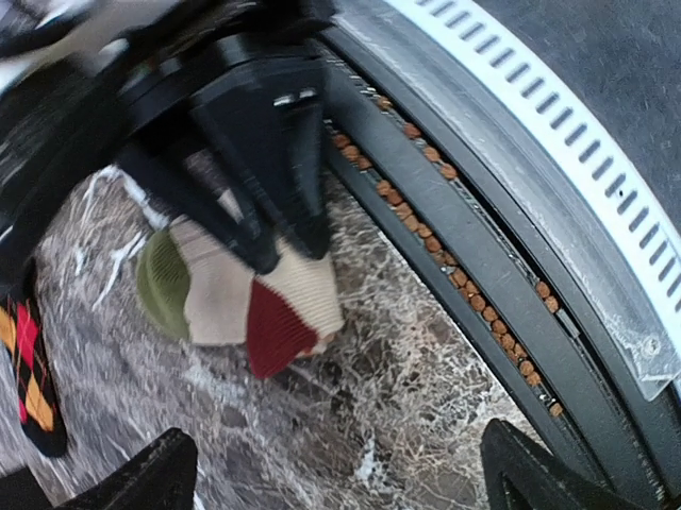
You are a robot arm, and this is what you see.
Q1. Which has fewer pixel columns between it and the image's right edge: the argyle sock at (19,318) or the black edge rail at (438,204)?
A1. the black edge rail

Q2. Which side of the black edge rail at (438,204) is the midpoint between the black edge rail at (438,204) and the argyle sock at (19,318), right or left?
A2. left

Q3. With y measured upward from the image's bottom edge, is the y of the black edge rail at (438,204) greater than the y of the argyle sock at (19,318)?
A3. yes

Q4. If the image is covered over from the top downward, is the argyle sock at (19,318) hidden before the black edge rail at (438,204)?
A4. no

